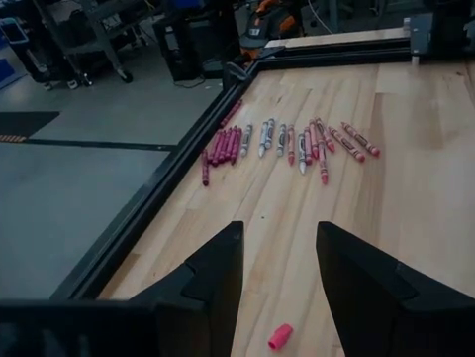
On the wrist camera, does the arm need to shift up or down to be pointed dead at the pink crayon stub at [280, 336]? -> Down, toward the pink crayon stub at [280, 336].
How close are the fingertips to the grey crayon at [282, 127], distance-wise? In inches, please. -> Close to 16.2 inches.
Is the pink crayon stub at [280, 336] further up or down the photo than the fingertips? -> In the photo, the pink crayon stub at [280, 336] appears further down.
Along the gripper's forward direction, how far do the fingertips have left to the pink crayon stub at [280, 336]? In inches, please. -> Estimated 4.3 inches.
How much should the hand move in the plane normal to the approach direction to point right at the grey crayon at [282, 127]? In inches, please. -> It's 1.1 inches right and 1.5 inches down.
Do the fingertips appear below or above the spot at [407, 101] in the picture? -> The fingertips appear below the spot at [407, 101] in the picture.
